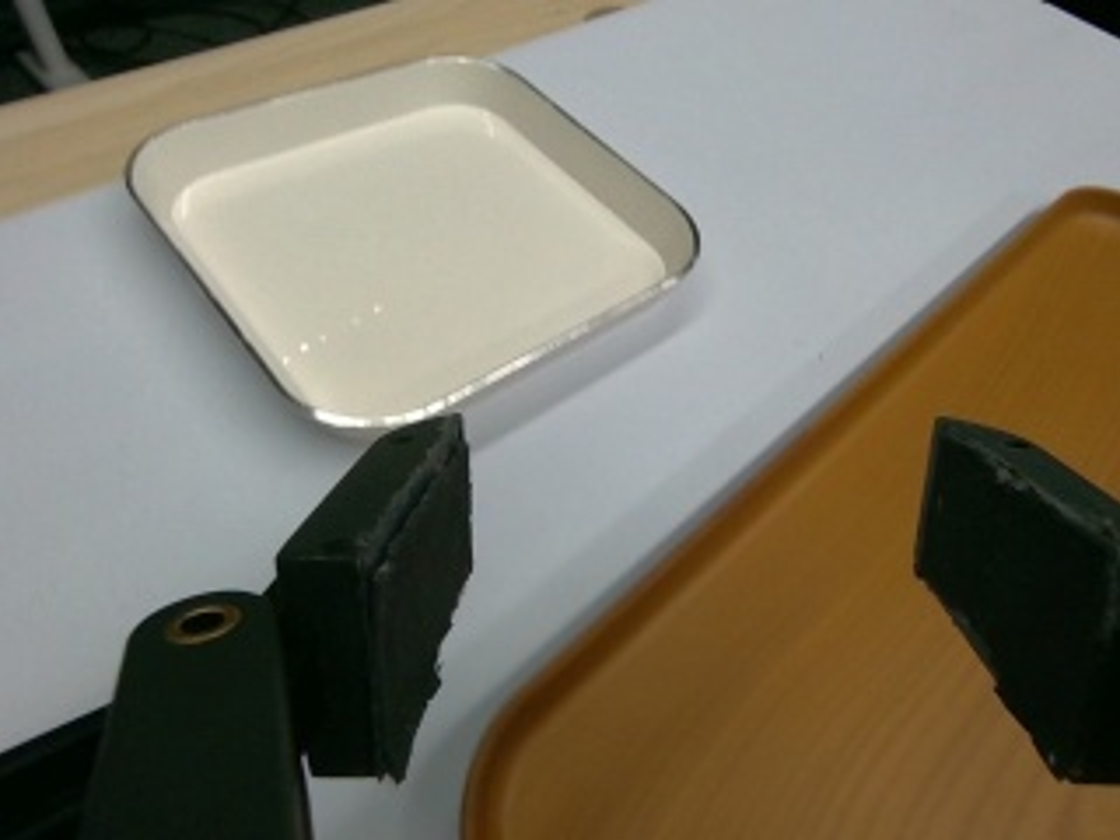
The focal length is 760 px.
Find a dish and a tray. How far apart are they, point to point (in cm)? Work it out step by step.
Dish: pixel (414, 239), depth ≈ 27.5 cm
Tray: pixel (1114, 330), depth ≈ 30.1 cm
Gap across the image ≈ 27.3 cm
Depth gap = 30.1 - 27.5 = 2.6 cm
Total distance = sqrt(gap across the image^2 + depth gap^2) = sqrt(27.3^2 + 2.6^2) = 27.4 cm
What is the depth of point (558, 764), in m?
0.173
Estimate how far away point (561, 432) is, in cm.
23.6
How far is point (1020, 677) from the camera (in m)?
0.079
